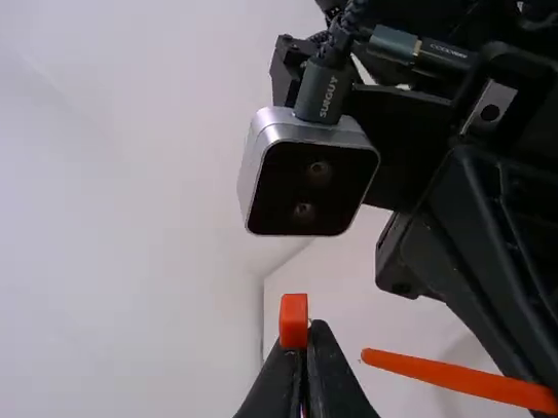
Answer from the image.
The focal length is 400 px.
Input: Along the camera's depth axis, how much farther is the surface at (286, 161) than the surface at (490, 333), in m? Answer in JSON.
Output: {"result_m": 0.025}
Input: Along the camera's depth axis, how much farther is the surface at (142, 167) than the surface at (399, 173), in m? Answer in JSON.
Output: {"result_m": 0.753}
Input: Along the camera's depth axis, how much farther is the surface at (319, 285) than the surface at (20, 345), in m? Answer in JSON.
Output: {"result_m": 0.381}
Input: Work out how far the surface at (69, 395) is from the camera's viewpoint. [m] Answer in JSON.
Output: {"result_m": 0.452}
Input: how far between the surface at (142, 167) and the surface at (20, 345)
[m] Answer in JSON.
Output: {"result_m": 0.522}
Input: How far is the surface at (399, 173) located from the surface at (286, 161), in m? Answer in JSON.
Output: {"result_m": 0.054}
